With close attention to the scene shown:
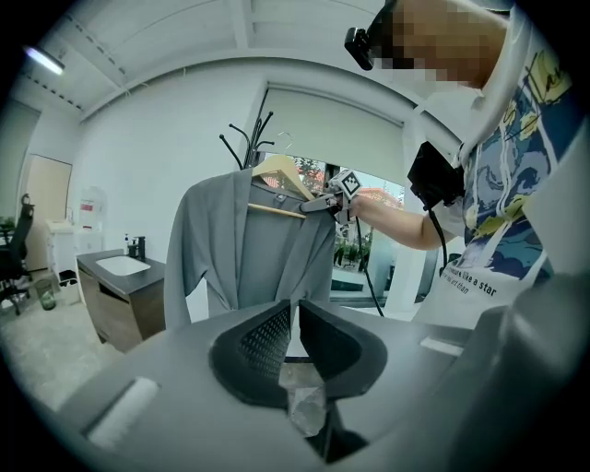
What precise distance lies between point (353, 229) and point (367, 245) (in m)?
0.260

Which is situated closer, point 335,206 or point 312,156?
point 335,206

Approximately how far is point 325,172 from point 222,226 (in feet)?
3.638

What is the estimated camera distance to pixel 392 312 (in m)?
1.121

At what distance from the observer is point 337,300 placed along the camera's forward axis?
4.369 feet

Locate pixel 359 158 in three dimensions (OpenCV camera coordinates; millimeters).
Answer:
(591, -697, 1104)

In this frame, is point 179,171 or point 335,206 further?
point 179,171

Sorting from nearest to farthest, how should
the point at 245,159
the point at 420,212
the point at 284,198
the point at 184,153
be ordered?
the point at 284,198 < the point at 245,159 < the point at 184,153 < the point at 420,212

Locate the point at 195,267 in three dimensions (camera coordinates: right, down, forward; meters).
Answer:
(-0.238, 0.080, 0.290)

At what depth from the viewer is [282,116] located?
3.352 ft

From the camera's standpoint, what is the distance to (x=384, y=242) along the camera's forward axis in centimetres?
136.4

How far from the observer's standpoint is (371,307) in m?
1.285

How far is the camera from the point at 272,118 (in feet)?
3.337

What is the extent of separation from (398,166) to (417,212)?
0.514 meters

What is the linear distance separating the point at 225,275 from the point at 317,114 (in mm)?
1464

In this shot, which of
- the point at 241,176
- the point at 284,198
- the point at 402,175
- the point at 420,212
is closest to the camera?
the point at 241,176

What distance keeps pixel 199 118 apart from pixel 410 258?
222.2 cm

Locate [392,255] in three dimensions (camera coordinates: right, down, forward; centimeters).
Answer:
(110.8, 24.1, 138.8)

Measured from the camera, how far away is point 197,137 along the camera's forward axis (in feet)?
2.749

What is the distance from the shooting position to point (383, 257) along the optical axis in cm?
138.4

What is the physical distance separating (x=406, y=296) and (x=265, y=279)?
140.7cm

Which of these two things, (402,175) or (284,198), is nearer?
(284,198)

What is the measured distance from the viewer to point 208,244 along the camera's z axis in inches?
11.97
